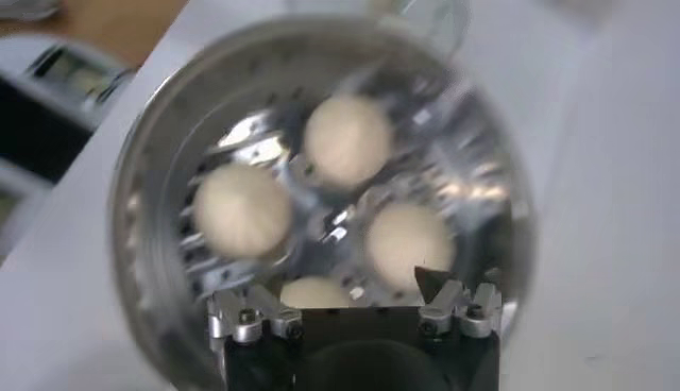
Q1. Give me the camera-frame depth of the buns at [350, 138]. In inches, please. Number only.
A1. 10.6

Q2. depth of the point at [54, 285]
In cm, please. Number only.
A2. 38.4

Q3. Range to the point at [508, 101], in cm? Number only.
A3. 56.2

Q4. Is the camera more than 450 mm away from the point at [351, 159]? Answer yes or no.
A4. no

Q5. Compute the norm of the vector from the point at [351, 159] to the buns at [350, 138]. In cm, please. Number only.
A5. 1.6

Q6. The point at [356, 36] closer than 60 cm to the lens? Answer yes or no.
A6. yes

